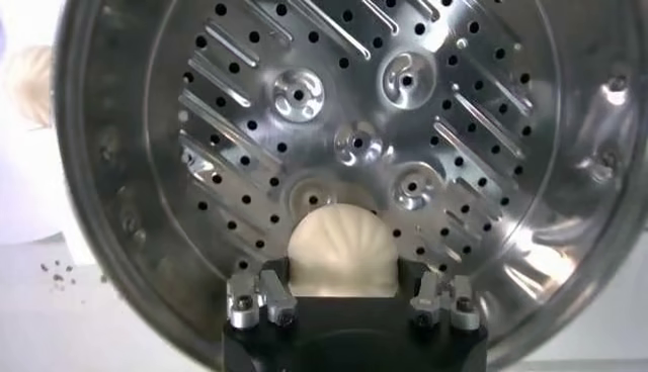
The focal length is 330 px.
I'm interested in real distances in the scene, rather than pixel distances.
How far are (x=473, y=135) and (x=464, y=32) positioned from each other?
2.66 inches

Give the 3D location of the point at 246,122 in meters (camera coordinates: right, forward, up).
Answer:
(-0.055, 0.222, 0.043)

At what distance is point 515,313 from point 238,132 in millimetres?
211

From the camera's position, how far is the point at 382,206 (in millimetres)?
240

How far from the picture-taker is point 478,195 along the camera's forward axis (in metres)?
0.241

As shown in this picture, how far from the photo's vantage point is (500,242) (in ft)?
0.807

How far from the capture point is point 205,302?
0.711 ft

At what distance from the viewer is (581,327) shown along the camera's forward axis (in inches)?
18.51

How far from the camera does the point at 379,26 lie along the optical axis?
8.15 inches

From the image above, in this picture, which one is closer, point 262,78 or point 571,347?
point 262,78

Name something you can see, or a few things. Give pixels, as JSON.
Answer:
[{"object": "bun", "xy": [341, 253]}]

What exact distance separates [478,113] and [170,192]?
0.711ft

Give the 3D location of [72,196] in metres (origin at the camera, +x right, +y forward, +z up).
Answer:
(-0.122, 0.157, -0.004)

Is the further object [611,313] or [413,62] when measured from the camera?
[611,313]

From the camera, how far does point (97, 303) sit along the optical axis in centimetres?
41.6

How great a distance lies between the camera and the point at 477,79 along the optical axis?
22.0cm

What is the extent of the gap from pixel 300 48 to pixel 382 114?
68mm
